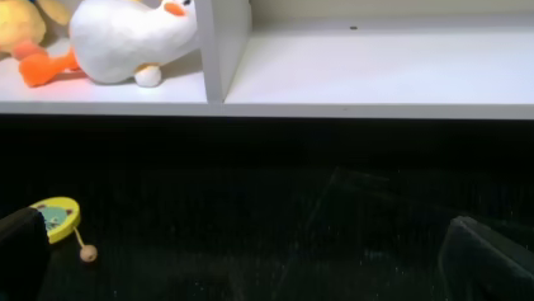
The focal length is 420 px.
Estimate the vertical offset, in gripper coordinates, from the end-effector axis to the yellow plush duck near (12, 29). 2.7 inches down
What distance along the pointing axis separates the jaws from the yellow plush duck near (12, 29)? 12.6 inches
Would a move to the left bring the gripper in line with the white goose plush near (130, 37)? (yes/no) Yes
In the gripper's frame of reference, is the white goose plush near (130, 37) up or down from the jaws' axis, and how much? 1.8 inches down
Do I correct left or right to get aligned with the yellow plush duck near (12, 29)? Left
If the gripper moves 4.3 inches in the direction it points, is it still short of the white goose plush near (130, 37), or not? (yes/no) Yes
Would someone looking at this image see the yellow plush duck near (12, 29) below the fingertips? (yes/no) No
